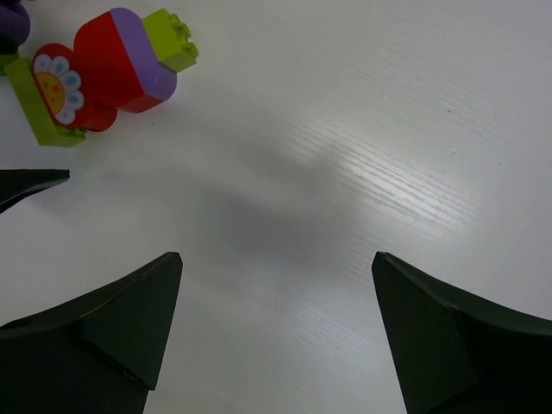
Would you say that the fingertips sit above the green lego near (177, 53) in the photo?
no

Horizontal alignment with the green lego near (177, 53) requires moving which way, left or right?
left

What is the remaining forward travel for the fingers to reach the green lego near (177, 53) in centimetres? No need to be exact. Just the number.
16

